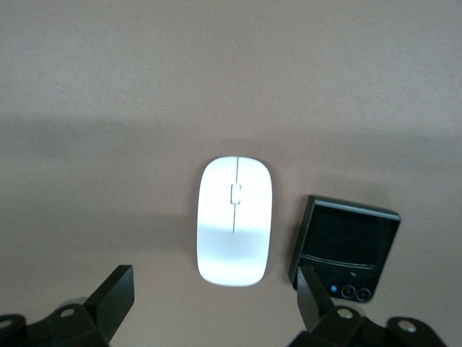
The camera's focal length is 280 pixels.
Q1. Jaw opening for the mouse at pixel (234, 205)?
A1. Around 5.7cm, I'd say.

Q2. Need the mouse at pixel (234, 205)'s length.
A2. 11.0cm, roughly.

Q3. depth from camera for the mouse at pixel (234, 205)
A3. Roughly 21.1cm.

